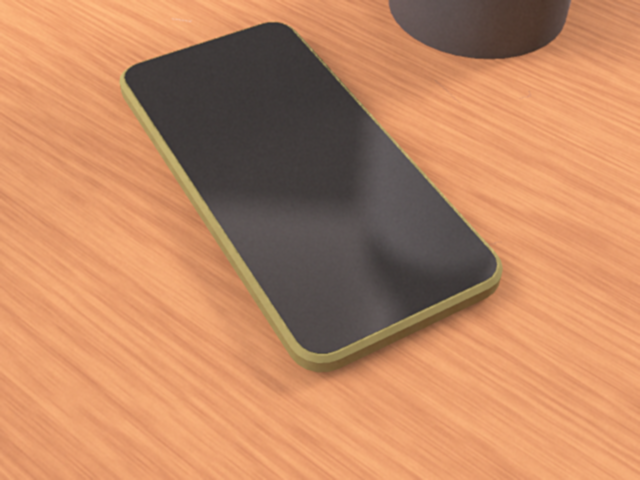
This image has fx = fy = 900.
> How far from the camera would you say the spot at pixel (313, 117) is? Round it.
32 cm.
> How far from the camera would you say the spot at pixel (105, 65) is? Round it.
35 cm.
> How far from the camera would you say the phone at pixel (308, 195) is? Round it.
30 cm.
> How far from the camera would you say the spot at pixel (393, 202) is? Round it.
30 cm.
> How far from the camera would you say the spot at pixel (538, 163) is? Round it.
32 cm.
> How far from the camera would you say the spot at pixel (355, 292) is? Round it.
27 cm.
